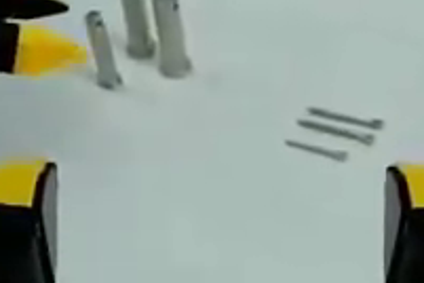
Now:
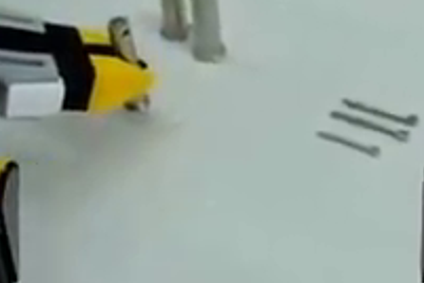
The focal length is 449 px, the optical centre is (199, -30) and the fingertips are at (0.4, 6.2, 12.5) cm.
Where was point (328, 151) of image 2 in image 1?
[295, 159]
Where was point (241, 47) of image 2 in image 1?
[204, 59]
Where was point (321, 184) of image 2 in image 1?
[290, 191]
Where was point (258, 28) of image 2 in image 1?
[219, 38]
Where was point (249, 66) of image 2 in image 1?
[214, 79]
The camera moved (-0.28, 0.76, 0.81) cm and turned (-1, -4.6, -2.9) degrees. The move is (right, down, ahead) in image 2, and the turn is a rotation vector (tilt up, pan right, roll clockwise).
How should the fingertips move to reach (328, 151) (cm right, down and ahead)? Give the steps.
Same point in image 1: (295, 159)
Lens distortion: too large to triangulate
Depth ≈ 24.0 cm
Right of the camera ≈ 7.6 cm
Down from the camera ≈ 10.6 cm
Offset = (right, down, depth) - fingertips = (7.6, 10.6, 24.0) - (0.4, 6.2, 12.5) = (7.2, 4.4, 11.5) cm
Between the fingers? no
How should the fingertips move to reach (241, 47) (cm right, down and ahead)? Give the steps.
Same point in image 1: (204, 59)
Lens distortion: small
Without the rotation = (204, 59) rotated by (1, 4.6, 2.9) degrees = (236, 52)
Parallax in x = 236 - 241 = -5 px, too small to triangulate
Depth ≈ 34.3 cm
Right of the camera = (x - centre x) · depth / focal length = (241 - 199) · 34.3 / 449 = 3.2 cm
Down from the camera = (y - centre y) · depth / focal length = (47 - (-30)) · 34.3 / 449 = 5.9 cm
Offset = (right, down, depth) - fingertips = (3.2, 5.9, 34.3) - (0.4, 6.2, 12.5) = (2.8, -0.3, 21.8) cm
Between the fingers? no
